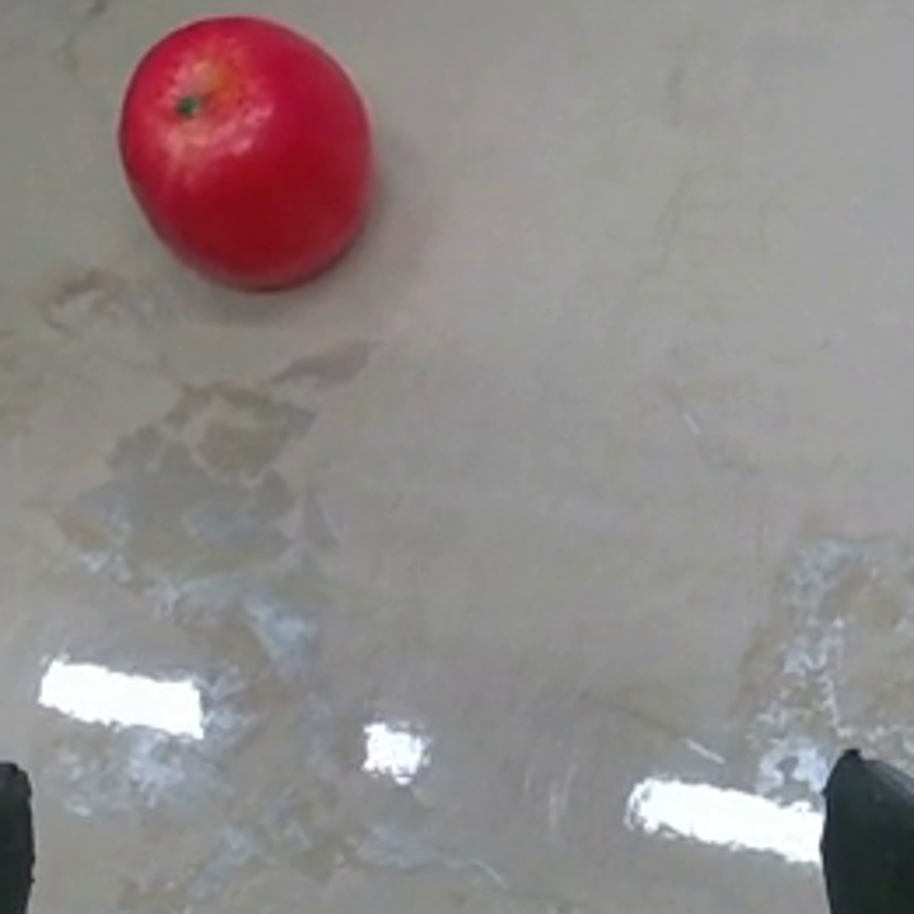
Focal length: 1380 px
Compared to 100 millimetres, is the red apple wider? Yes or no?

No

